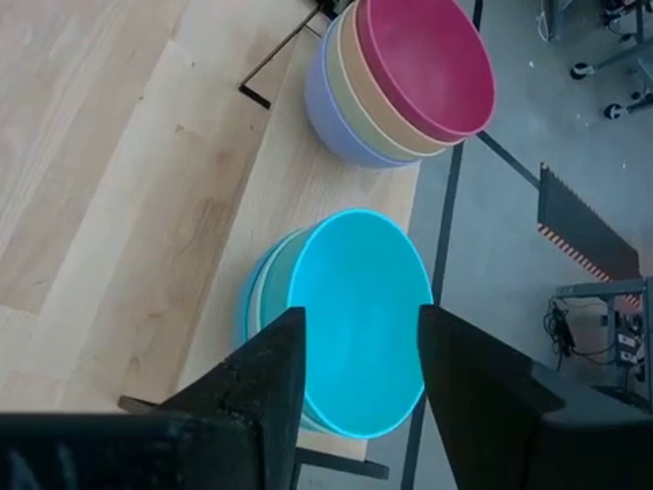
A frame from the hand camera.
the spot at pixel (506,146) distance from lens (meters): 2.596
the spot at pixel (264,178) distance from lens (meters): 0.400
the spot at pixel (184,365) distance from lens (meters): 0.331
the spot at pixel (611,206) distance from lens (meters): 3.322
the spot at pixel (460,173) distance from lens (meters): 2.274
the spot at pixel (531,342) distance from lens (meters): 2.385
